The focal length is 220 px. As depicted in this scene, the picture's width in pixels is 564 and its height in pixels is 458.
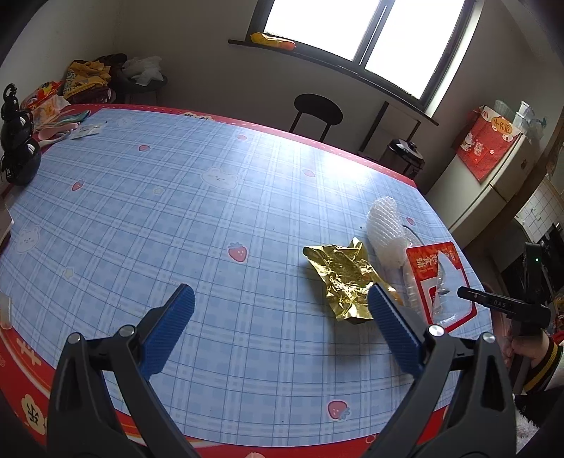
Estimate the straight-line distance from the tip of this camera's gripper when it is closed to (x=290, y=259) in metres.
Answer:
0.162

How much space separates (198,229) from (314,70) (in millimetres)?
1200

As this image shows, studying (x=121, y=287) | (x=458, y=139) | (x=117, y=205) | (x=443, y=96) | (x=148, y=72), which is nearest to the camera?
(x=121, y=287)

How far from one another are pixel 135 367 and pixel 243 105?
136.1cm

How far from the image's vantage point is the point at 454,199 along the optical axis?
132.0cm

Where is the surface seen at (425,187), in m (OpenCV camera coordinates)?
(1.368, -0.365, 1.722)

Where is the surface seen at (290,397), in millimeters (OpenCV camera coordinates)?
(9, 178, 173)

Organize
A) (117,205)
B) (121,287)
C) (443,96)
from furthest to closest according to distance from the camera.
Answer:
1. (443,96)
2. (117,205)
3. (121,287)

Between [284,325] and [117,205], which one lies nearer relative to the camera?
[284,325]

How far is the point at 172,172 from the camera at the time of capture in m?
0.334

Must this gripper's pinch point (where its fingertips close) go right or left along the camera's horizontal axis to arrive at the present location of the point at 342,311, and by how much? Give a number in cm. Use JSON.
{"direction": "right", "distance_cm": 7.0}

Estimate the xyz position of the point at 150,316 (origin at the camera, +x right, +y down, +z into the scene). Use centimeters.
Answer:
(-5.5, 3.8, 7.3)

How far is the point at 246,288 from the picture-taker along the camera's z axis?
24.7 cm

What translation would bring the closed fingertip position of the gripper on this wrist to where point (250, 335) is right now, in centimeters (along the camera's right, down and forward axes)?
(-3.4, 8.3, 8.0)

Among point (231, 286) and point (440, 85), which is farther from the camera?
point (440, 85)

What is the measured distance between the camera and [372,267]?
0.309 metres

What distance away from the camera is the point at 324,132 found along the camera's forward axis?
0.976m

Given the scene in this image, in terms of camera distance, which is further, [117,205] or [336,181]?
[336,181]

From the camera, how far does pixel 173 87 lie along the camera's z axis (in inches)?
38.35

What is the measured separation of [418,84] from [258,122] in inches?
50.91

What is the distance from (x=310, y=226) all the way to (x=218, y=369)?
247mm

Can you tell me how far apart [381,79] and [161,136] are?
1470 millimetres

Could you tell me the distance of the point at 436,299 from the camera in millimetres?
246

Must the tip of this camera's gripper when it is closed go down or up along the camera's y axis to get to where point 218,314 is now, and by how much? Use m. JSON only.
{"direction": "down", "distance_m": 0.061}

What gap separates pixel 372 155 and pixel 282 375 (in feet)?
5.363

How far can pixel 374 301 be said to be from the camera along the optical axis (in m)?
0.100

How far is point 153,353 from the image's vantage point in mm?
61
